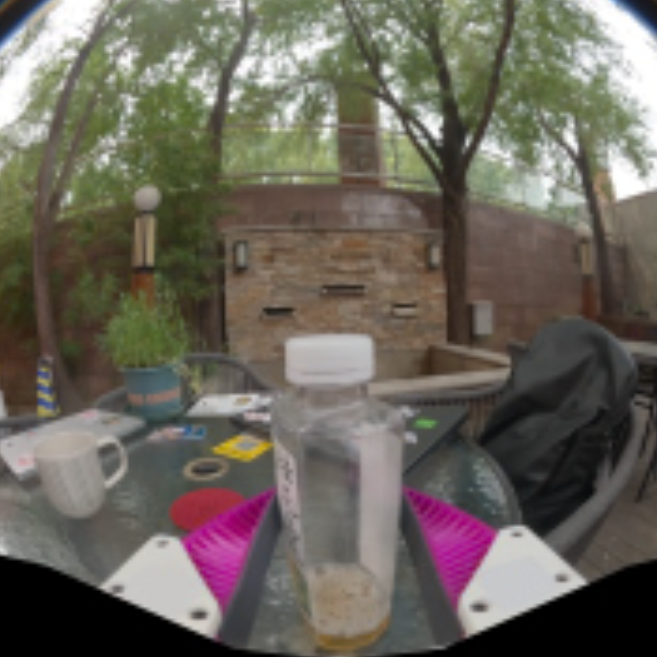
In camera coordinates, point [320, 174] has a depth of 3.5 metres.
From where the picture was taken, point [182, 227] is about 2.7 metres away.
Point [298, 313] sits 3.4 metres from the camera.
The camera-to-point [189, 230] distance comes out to 2.8 metres.
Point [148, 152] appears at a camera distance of 2.6 metres.
